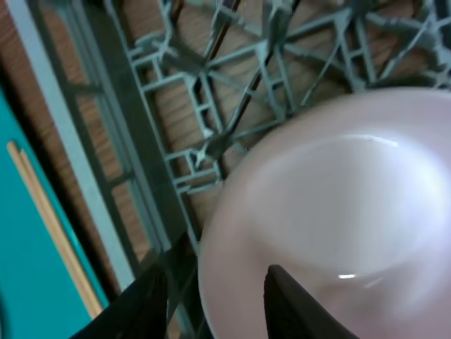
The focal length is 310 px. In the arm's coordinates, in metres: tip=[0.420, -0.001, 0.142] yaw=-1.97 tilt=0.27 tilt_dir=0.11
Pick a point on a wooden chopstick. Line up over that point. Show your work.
Wooden chopstick: at (20, 156)
Spot straight below the gripper: (239, 180)
Error right in the picture ≈ -0.188 m
Error up in the picture ≈ 0.011 m
Picture right, in the arm's axes = (cos(yaw), sin(yaw)) = (cos(-1.97), sin(-1.97)) = (-0.389, -0.921)
Picture up, in the arm's axes = (-sin(yaw), cos(yaw)) = (0.921, -0.389)
Move = error right × picture right + error up × picture up = -0.188 × (-0.389, -0.921) + 0.011 × (0.921, -0.389) = (0.083, 0.169) m
Goal = tip + move = (0.420, -0.001) + (0.083, 0.169) = (0.503, 0.168) m
Distance to move = √(0.083² + 0.169²) = 0.188 m
Already lined up (within 0.02 m)? 0.188 ≥ 0.02, so no
